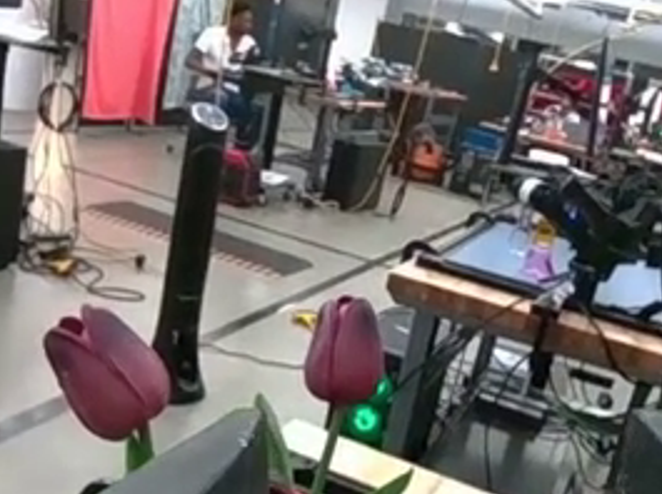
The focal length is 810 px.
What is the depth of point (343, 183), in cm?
587.5
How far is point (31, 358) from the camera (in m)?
2.85
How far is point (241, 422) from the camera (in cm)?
9.8
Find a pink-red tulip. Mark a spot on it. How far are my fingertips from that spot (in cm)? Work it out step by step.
Where the fingertips would meet: pixel (457, 452), depth: about 11.0 cm
Pink-red tulip: pixel (345, 340), depth: about 33.5 cm
Ahead = object depth - fingertip depth = 33.5 - 11.0 = 22.5 cm
Right of the fingertips: about -2.5 cm
Down from the fingertips: about -0.7 cm
Straight-line distance = sqrt(ahead^2 + right^2 + down^2) = sqrt(22.5^2 + (-2.5)^2 + (-0.7)^2) = 22.6 cm
